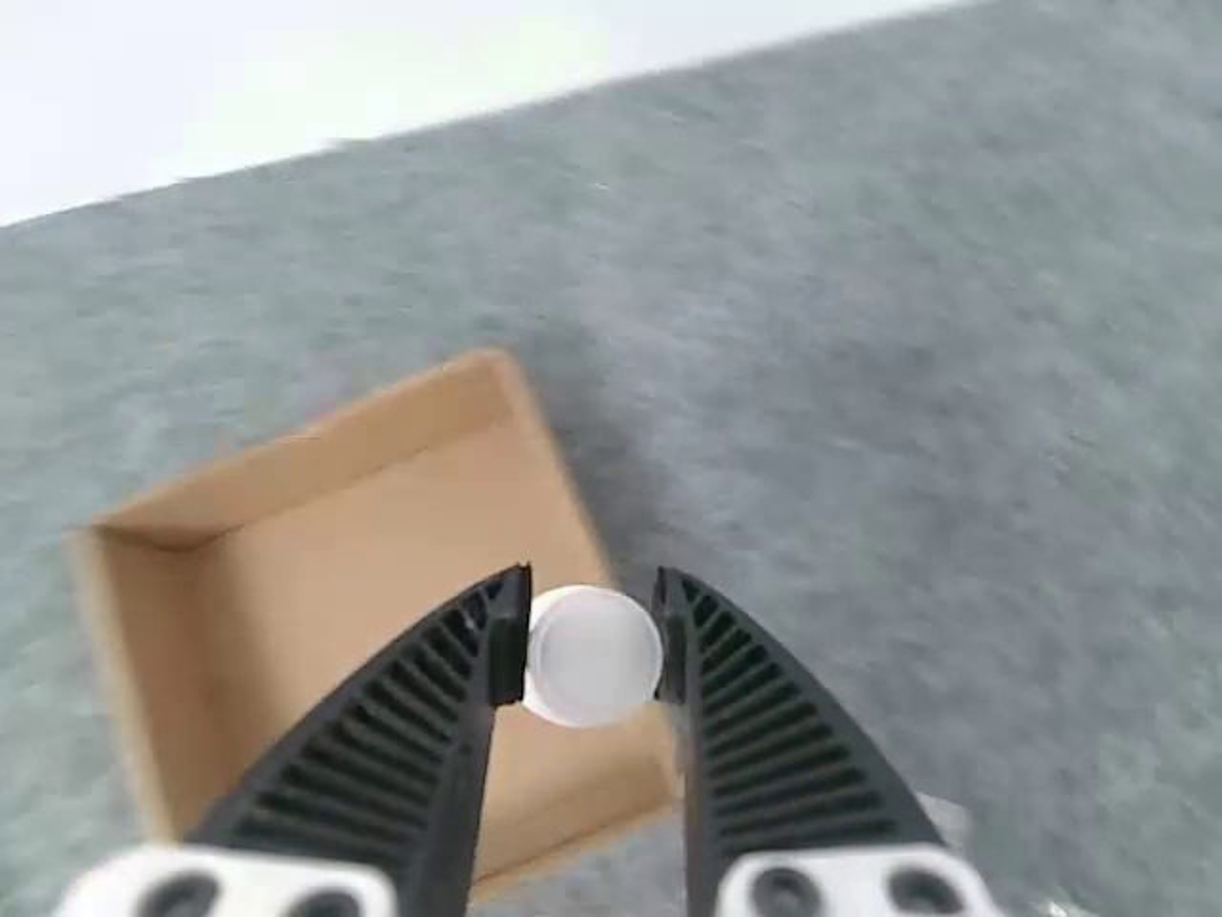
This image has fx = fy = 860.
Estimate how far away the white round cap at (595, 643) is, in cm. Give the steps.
Real size ≈ 2.0 cm
Opposite edges: (588, 724), (601, 589)
Apparent size = √((601 - 588)² + (724 - 589)²) = 136 px
Distance from the camera = focal length × real size / apparent size = 860 × 2.0 / 136 = 12.6 cm
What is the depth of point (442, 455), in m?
0.355
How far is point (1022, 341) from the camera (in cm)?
32.7
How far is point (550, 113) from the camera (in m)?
0.400
